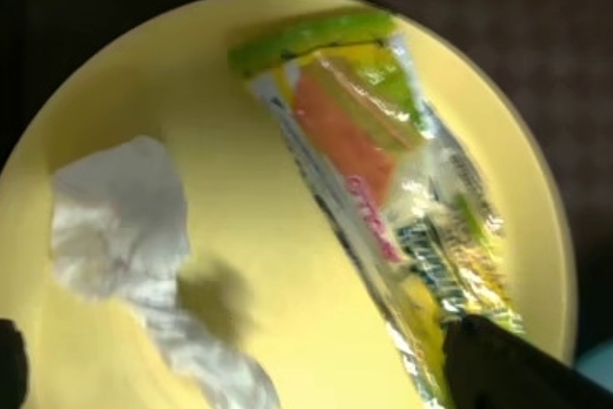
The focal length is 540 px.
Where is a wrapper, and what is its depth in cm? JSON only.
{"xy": [384, 163], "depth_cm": 17.7}
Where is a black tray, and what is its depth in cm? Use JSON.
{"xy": [590, 2], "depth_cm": 21.4}
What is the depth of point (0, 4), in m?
0.17
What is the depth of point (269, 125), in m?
0.18
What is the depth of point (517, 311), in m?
0.18
